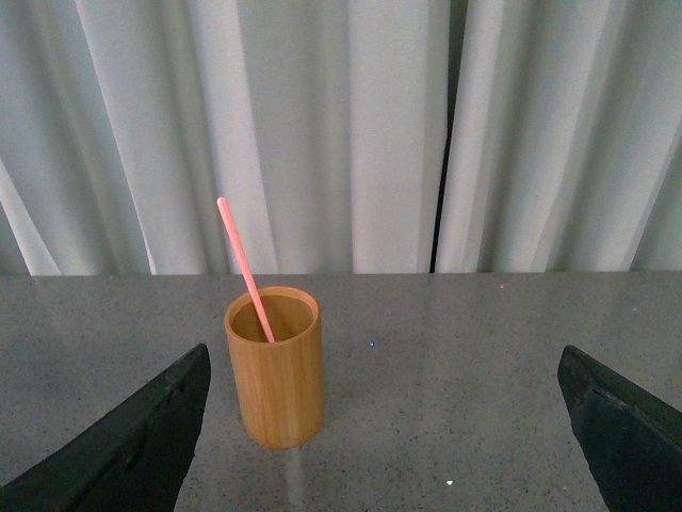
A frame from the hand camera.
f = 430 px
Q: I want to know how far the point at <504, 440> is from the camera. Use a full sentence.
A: The estimated depth of the point at <504, 440> from the camera is 39.5 cm.
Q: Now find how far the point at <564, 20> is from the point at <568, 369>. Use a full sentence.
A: The estimated distance from the point at <564, 20> to the point at <568, 369> is 53.2 cm.
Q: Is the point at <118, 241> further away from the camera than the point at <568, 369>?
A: yes
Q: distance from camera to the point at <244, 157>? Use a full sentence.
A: Looking through the camera, the point at <244, 157> is about 55.4 cm away.
